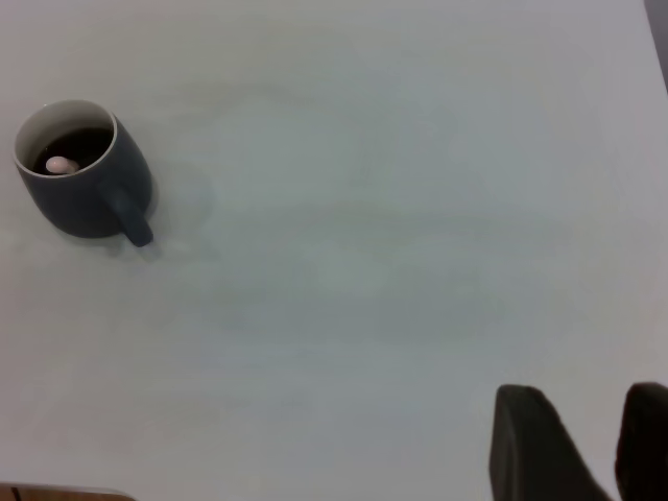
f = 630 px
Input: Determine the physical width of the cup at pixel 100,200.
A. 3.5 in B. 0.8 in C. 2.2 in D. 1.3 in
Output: A.
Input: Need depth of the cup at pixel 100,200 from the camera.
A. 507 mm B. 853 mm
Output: A.
